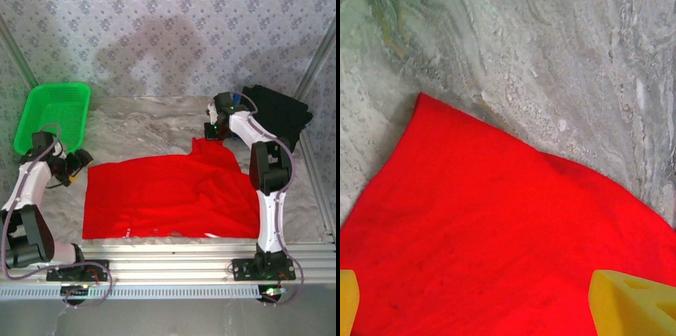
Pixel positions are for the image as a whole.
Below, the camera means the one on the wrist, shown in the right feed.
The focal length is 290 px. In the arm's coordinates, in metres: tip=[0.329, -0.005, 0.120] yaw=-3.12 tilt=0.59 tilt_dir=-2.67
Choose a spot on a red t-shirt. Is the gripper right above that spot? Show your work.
Red t-shirt: pixel (502, 244)
Going straight down, the gripper lands at: (387, 205)
Offset right in the image ≈ 0.092 m
Offset up in the image ≈ -0.050 m
Image right, in the arm's axes = (cos(yaw), sin(yaw)) = (cos(-3.12), sin(-3.12)) = (-1.000, -0.022)
Image up, in the arm's axes = (-sin(yaw), cos(yaw)) = (0.022, -1.000)
Move = offset right * image right + offset up * image up = 0.092 * (-1.000, -0.022) + (-0.050) * (0.022, -1.000) = (-0.093, 0.048) m
Target = tip + move = (0.329, -0.005) + (-0.093, 0.048) = (0.236, 0.043) m
Distance to move = sqrt((-0.093)^2 + 0.048^2) = 0.105 m
Lined up (within 0.02 m)? 0.105 >= 0.02, so no
